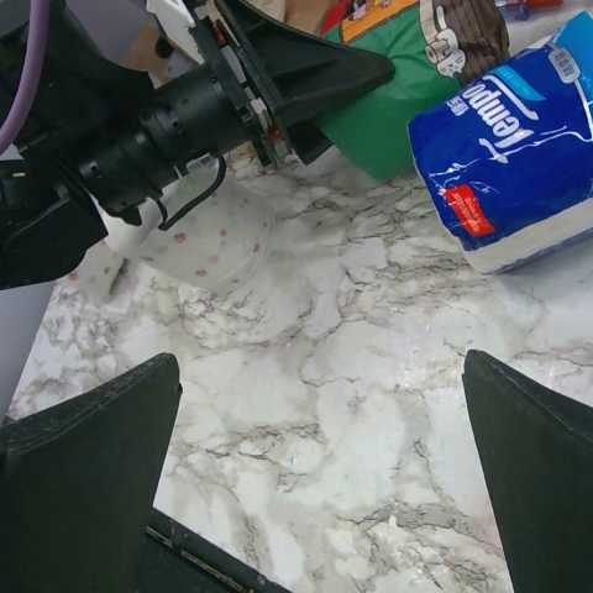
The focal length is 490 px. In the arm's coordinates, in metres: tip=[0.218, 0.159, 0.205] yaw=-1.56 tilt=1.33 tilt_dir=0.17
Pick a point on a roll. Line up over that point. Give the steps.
Roll: at (551, 151)
Spot straight below the gripper: (507, 434)
Offset right in the picture ≈ 0.068 m
Offset up in the picture ≈ 0.115 m
Picture right, in the arm's axes = (cos(yaw), sin(yaw)) = (cos(-1.56), sin(-1.56)) = (0.011, -1.000)
Picture up, in the arm's axes = (-sin(yaw), cos(yaw)) = (1.000, 0.011)
Move = offset right * picture right + offset up * picture up = 0.068 * (0.011, -1.000) + 0.115 * (1.000, 0.011) = (0.116, -0.067) m
New position = tip + move = (0.218, 0.159) + (0.116, -0.067) = (0.334, 0.092) m
Length of the move = sqrt(0.116^2 + (-0.067)^2) = 0.134 m
Lined up already (within 0.02 m)? 0.134 >= 0.02, so no
